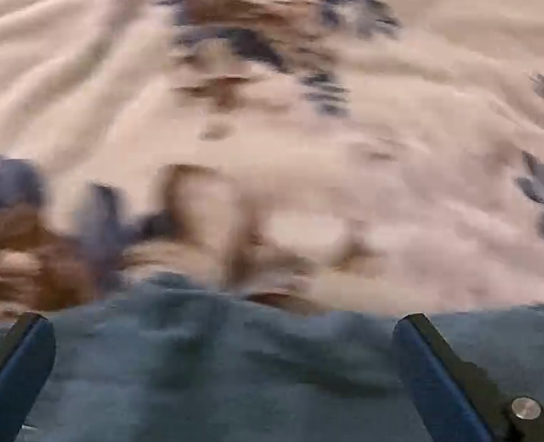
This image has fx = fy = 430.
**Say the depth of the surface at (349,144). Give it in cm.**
26.9 cm

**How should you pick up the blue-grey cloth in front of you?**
Pinch a raised fold of it gently between your fingers and lift slowly, so you don't catch the fabric underneath.

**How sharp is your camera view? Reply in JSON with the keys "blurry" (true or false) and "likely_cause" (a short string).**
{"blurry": true, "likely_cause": "camera motion"}

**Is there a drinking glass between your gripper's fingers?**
No, there isn't.

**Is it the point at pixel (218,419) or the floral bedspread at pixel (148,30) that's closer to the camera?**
the point at pixel (218,419)

